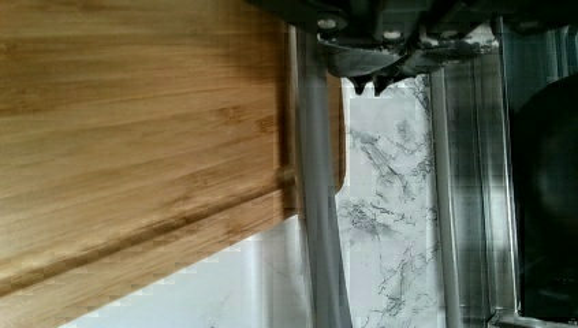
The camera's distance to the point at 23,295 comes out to 0.120 m.
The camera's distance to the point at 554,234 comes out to 0.307 m.
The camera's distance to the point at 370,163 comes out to 0.274 m.
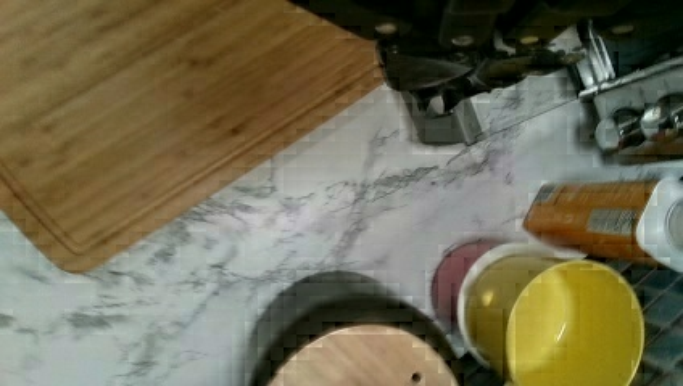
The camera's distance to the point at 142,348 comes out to 0.451 m.
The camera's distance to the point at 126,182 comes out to 0.439 m.
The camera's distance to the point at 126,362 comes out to 0.448 m.
